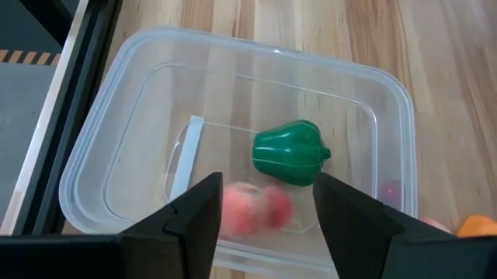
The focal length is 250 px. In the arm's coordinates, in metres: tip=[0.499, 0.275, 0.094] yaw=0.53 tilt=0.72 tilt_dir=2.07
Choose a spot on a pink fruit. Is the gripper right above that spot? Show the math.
Pink fruit: pixel (248, 211)
Going straight down, the gripper lands at: (262, 207)
Gap right in the picture ≈ -0.009 m
Gap up in the picture ≈ -0.004 m
Picture right, in the arm's axes = (cos(yaw), sin(yaw)) = (cos(0.53), sin(0.53)) = (0.863, 0.506)
Picture up, in the arm's axes = (-sin(yaw), cos(yaw)) = (-0.506, 0.863)
Move = gap right · picture right + gap up · picture up = -0.009 · (0.863, 0.506) + (-0.004) · (-0.506, 0.863) = (-0.006, -0.008) m
Goal = tip + move = (0.499, 0.275) + (-0.006, -0.008) = (0.493, 0.267) m
Length of the move = √((-0.006)² + (-0.008)²) = 0.010 m
Lined up (within 0.02 m)? 0.010 < 0.02, so yes
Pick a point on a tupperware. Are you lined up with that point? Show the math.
Tupperware: pixel (109, 131)
Going straight down, the gripper lands at: (262, 207)
Gap right in the picture ≈ -0.088 m
Gap up in the picture ≈ 0.034 m
Picture right, in the arm's axes = (cos(yaw), sin(yaw)) = (cos(0.53), sin(0.53)) = (0.863, 0.506)
Picture up, in the arm's axes = (-sin(yaw), cos(yaw)) = (-0.506, 0.863)
Move = gap right · picture right + gap up · picture up = -0.088 · (0.863, 0.506) + 0.034 · (-0.506, 0.863) = (-0.093, -0.015) m
Goal = tip + move = (0.499, 0.275) + (-0.093, -0.015) = (0.406, 0.260) m
Length of the move = √((-0.093)² + (-0.015)²) = 0.094 m
Lined up (within 0.02 m)? 0.094 ≥ 0.02, so no
